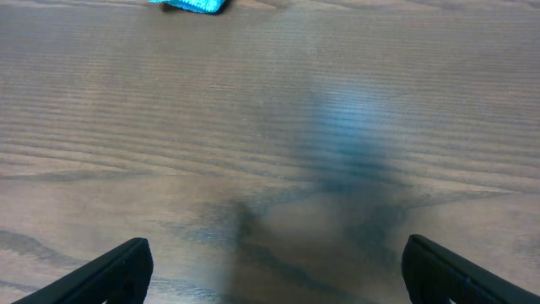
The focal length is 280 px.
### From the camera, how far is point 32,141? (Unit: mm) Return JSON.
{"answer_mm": 217}

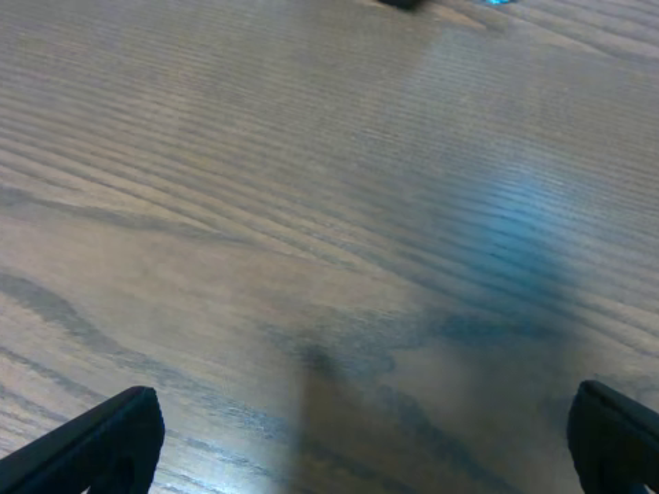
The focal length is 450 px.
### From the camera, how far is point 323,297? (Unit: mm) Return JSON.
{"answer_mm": 199}

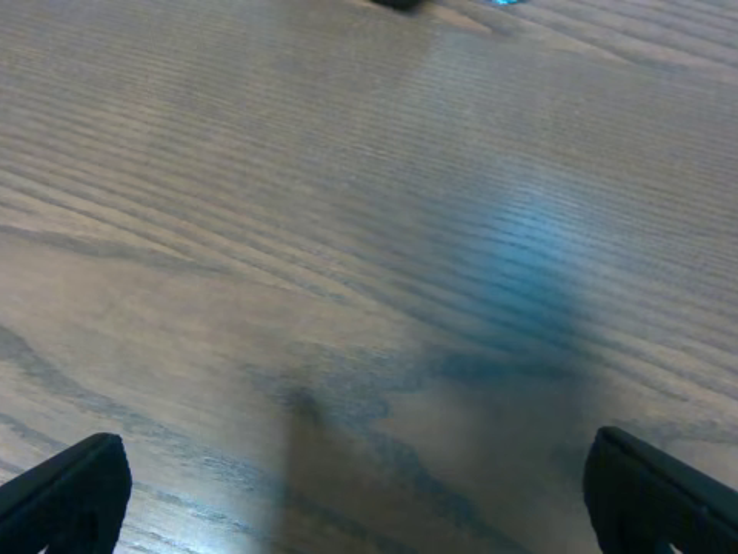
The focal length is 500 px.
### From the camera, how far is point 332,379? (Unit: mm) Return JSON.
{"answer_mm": 190}

